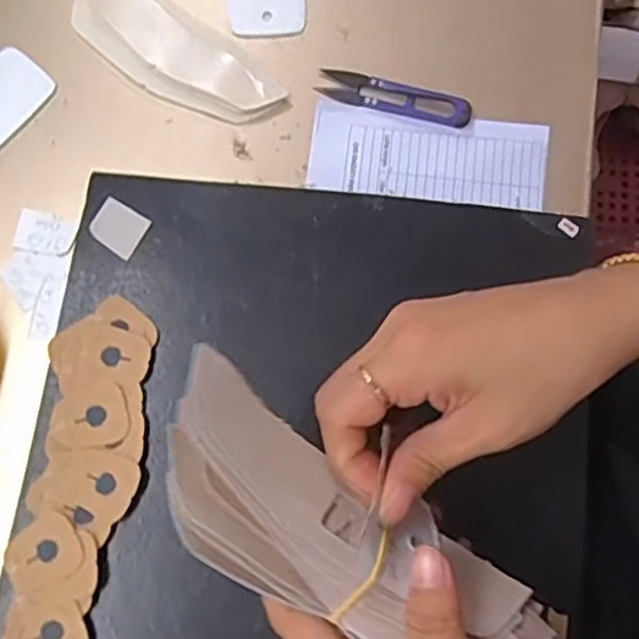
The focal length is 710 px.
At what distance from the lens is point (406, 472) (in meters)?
0.274

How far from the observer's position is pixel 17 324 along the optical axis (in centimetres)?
43.1

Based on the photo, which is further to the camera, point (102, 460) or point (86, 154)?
point (86, 154)

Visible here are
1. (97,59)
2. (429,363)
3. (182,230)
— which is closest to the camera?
(429,363)

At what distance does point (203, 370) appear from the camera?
0.930 ft

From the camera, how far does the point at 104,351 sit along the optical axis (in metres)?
0.398

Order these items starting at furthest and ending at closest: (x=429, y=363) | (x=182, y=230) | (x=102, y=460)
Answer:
(x=182, y=230), (x=102, y=460), (x=429, y=363)

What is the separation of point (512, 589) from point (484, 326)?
12.1 centimetres

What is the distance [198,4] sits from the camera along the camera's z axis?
1.589 ft

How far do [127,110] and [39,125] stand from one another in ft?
0.194

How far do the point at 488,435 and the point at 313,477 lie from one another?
7.5 cm

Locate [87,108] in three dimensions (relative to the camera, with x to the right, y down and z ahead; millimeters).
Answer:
(-153, -139, 464)

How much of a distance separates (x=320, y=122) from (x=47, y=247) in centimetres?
19.1

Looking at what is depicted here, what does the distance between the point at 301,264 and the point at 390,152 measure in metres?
0.101

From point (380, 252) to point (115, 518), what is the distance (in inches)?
8.29

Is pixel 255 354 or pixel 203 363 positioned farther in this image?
pixel 255 354

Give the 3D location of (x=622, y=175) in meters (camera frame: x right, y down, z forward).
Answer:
(0.346, -0.165, 0.814)

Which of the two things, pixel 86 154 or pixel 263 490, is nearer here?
pixel 263 490

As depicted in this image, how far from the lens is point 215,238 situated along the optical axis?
0.419 m

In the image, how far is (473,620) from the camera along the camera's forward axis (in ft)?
0.929

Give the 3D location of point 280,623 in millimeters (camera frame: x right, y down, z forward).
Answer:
(-15, 119, 276)

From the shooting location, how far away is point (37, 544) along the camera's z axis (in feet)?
1.212

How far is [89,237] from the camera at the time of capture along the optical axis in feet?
1.381
